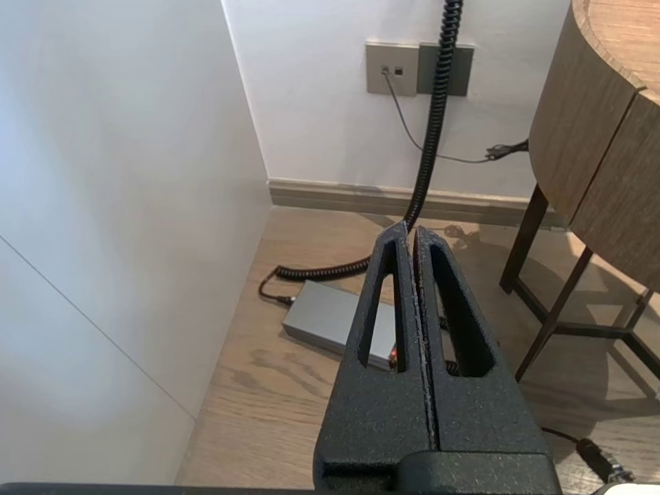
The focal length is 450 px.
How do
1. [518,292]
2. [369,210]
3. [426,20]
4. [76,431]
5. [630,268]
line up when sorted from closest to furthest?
1. [630,268]
2. [76,431]
3. [426,20]
4. [518,292]
5. [369,210]

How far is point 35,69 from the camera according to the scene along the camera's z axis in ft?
1.299

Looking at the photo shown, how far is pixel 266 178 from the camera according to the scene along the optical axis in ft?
3.485

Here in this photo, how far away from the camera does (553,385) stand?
0.801 meters

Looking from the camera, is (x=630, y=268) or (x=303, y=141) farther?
(x=303, y=141)

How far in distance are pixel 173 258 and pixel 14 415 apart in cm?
28.8

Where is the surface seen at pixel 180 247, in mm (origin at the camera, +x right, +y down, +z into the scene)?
(-216, 0, 678)

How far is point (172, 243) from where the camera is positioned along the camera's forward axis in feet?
2.145

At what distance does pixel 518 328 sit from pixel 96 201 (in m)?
0.747

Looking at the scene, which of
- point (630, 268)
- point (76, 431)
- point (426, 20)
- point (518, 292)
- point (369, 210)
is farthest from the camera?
point (369, 210)

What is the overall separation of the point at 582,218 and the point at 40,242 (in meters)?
0.495

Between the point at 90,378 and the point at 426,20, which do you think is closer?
the point at 90,378

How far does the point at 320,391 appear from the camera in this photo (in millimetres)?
811

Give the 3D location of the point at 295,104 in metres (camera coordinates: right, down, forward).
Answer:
(-0.063, -0.279, 0.884)

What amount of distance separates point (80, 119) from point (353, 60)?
18.67 inches

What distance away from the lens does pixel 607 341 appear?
0.843 meters

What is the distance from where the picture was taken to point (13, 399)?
1.339 feet

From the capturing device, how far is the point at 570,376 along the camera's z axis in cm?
80.7

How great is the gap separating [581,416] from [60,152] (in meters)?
0.865

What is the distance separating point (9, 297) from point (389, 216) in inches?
31.55

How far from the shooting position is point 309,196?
42.95 inches

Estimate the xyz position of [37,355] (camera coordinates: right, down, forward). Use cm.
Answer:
(-26.3, 9.8, 42.8)
